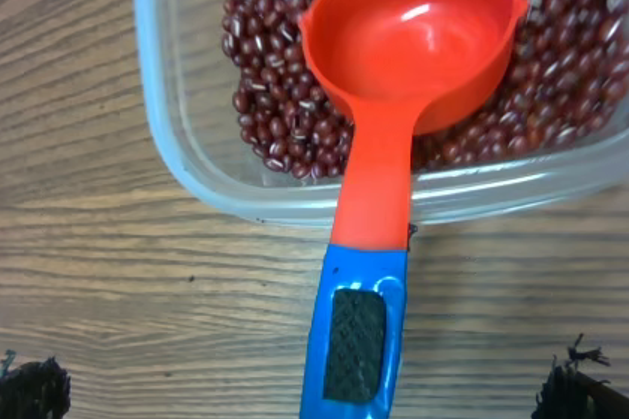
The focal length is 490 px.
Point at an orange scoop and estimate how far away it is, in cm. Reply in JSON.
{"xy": [412, 17], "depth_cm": 17.0}
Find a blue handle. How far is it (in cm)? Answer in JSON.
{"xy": [360, 271], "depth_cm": 12.1}
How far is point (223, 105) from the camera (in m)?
0.18
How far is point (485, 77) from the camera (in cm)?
13.4
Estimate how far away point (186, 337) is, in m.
0.24
